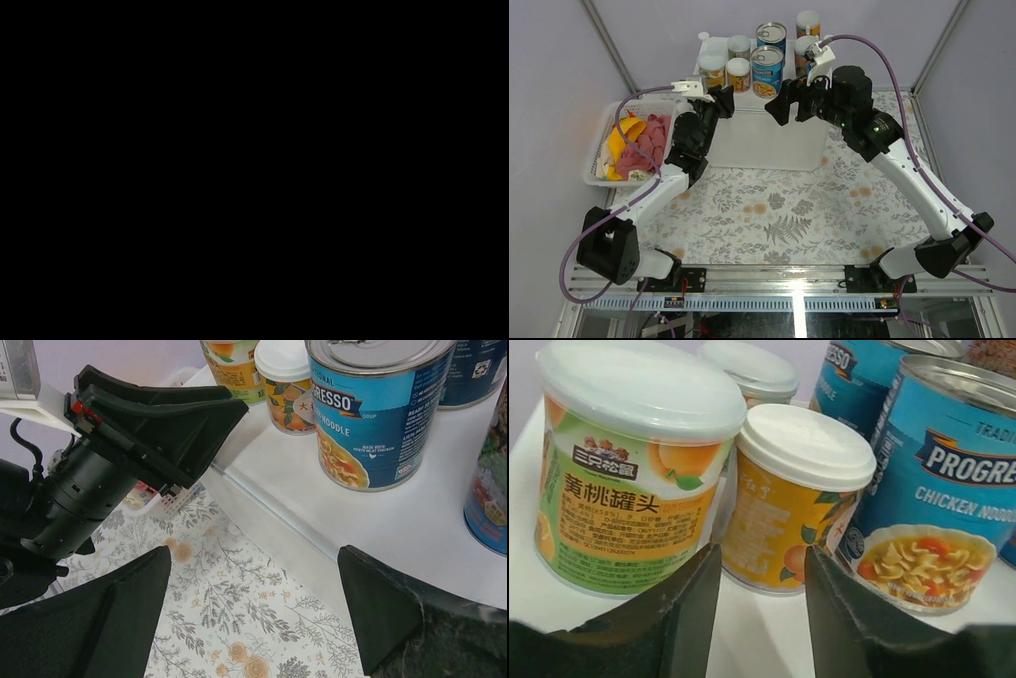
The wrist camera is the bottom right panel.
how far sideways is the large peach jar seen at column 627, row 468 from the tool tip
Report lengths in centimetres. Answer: left 4.5
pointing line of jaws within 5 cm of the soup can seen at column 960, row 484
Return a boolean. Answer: false
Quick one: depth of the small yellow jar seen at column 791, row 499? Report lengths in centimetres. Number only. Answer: 16.7
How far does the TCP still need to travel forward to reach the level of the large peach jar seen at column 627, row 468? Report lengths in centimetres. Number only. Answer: 1.7
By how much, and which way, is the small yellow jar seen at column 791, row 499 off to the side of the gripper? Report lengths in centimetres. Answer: right 1.4
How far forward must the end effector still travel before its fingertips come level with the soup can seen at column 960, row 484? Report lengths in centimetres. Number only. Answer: 3.4
